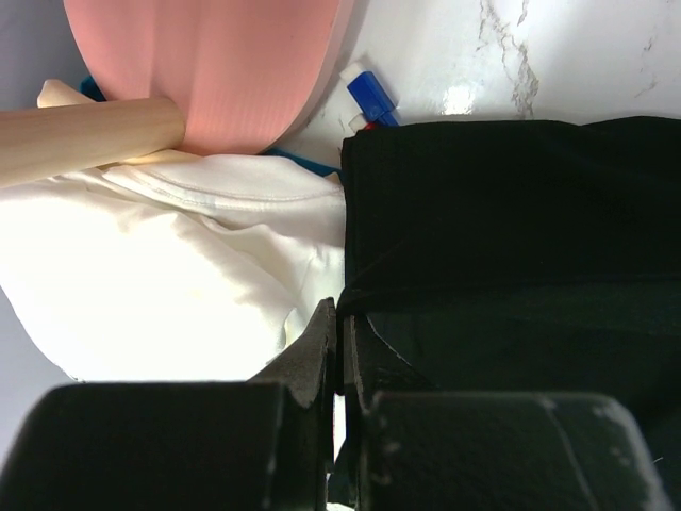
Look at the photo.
I need to know which is nearer the camera, the point at column 17, row 278 or the point at column 73, row 362.
=> The point at column 17, row 278
How far does the point at column 6, row 118 lie from the point of view of this shot?
=> 16.9 centimetres
From where this photo was taken, how far away is the point at column 1, row 349?
=> 37.0 centimetres
what is distance between the point at column 1, row 349 and the point at column 200, row 241
=> 29.8 centimetres
